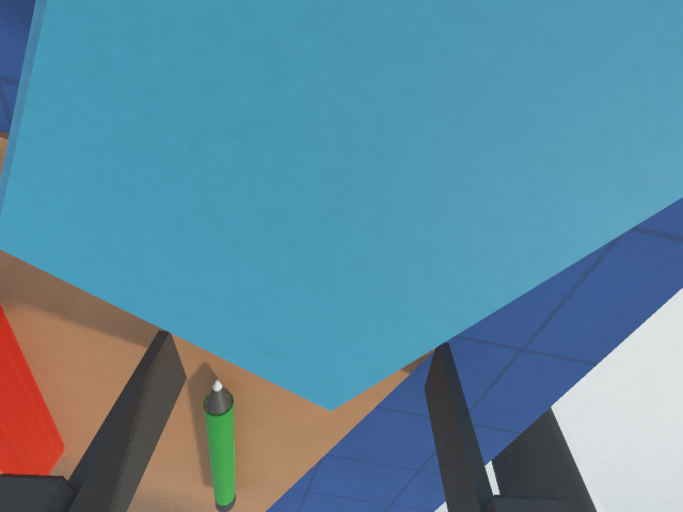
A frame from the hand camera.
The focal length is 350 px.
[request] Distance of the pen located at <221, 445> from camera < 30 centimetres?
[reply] Yes
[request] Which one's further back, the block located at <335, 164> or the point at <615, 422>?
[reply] The point at <615, 422> is farther.
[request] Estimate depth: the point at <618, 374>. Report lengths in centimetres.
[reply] About 126.1 centimetres.
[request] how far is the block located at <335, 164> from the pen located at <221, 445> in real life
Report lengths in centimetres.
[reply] It's about 14.6 centimetres.
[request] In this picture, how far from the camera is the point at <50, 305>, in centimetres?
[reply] Its depth is about 10.8 centimetres.
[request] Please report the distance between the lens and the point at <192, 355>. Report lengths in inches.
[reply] That's 4.7 inches.
